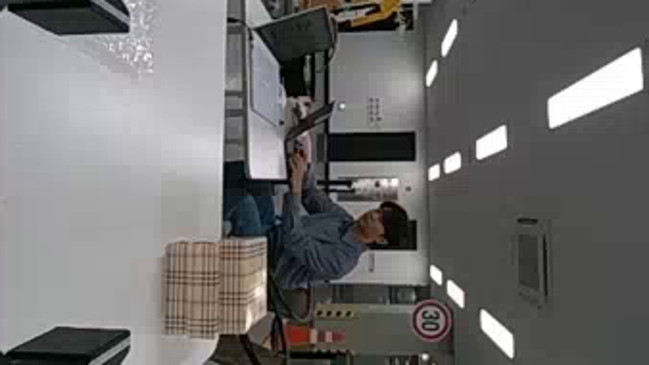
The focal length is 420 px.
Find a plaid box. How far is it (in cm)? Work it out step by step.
Pixel: (242, 250)
Edges: (242, 239), (242, 333)
Size in the image = 333 - 239 = 94 px
Physical size ≈ 10.3 cm
Depth = focal length * physical size / size in the image = 420 * 10.3 / 94 = 46.0 cm
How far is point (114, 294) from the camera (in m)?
0.37
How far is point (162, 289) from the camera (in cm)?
46.3
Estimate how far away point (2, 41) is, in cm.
26.0
